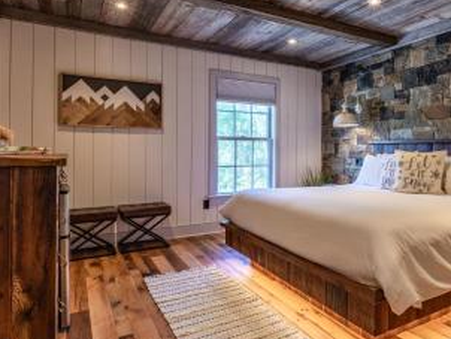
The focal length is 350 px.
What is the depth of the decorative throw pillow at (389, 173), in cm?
358.0
